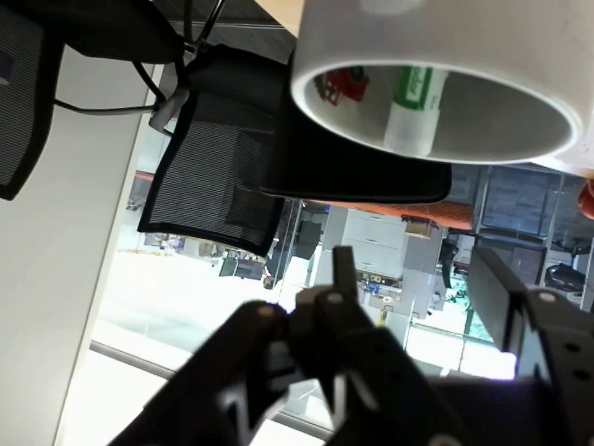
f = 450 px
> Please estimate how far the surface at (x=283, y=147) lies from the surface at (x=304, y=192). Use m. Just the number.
0.112
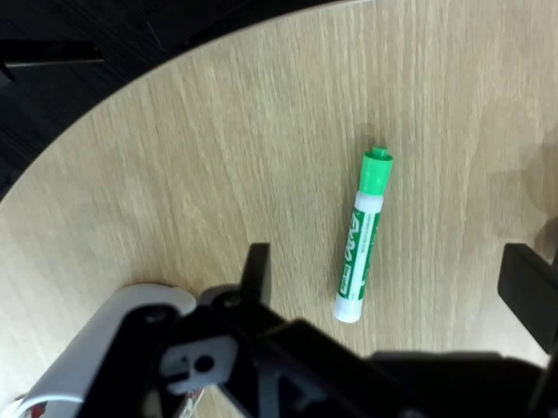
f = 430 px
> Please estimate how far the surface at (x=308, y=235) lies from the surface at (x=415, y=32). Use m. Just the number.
0.138
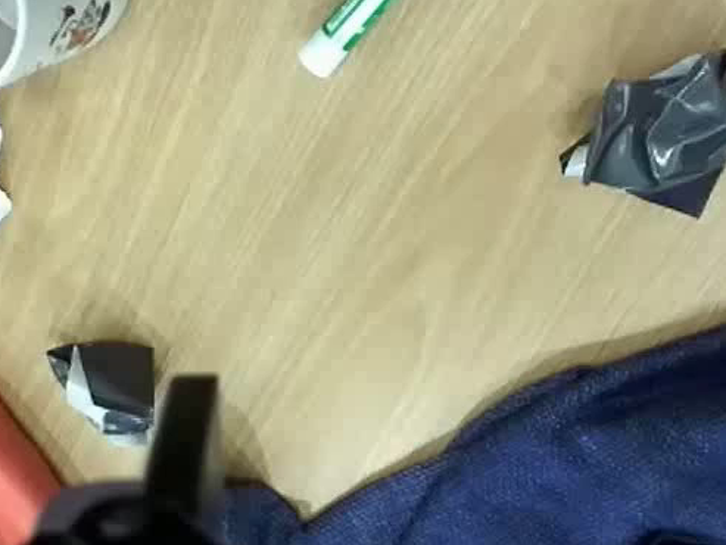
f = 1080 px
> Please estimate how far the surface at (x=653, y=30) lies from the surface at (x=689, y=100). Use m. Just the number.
0.044
